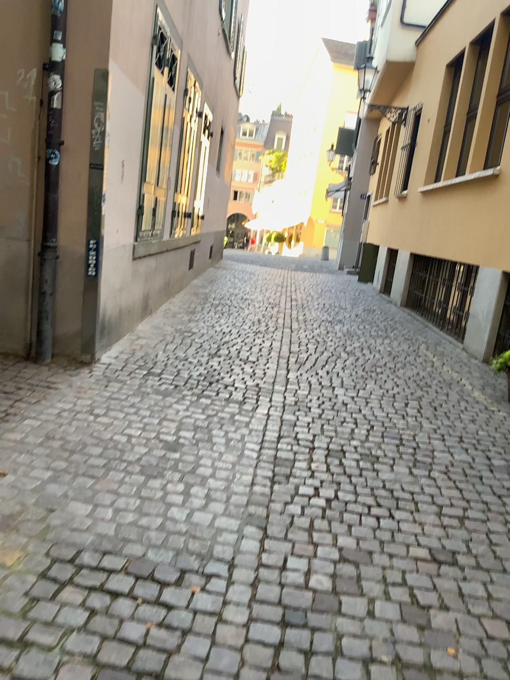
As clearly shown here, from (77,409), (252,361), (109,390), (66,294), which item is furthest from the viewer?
(252,361)

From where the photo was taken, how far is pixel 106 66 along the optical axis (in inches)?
155

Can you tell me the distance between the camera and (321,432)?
3508 mm

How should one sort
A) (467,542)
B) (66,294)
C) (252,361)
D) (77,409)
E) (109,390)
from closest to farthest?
(467,542)
(77,409)
(109,390)
(66,294)
(252,361)

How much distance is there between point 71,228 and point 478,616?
3.48 m

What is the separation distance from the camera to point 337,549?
2.27 meters

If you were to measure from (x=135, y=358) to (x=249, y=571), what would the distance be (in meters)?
2.70

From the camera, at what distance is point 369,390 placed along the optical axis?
4.48m

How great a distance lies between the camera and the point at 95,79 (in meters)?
3.94

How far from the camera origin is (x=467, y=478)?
3066mm

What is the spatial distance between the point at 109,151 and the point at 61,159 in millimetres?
344

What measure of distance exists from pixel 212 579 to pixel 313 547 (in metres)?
0.47

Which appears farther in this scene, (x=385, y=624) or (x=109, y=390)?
(x=109, y=390)

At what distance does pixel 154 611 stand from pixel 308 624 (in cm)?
50

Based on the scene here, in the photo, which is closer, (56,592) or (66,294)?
(56,592)

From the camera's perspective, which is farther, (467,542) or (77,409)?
(77,409)

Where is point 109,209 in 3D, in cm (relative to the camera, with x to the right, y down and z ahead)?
(-109, -92, 427)

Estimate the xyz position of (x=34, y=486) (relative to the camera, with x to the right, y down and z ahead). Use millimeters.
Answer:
(-946, 662, 2443)

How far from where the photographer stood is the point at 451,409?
4.28m

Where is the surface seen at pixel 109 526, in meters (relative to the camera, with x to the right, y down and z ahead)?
(-0.57, 0.76, 2.23)

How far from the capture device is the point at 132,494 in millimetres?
2496

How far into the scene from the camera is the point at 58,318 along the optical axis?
4.23 metres

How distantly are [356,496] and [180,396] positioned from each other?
1.56 metres
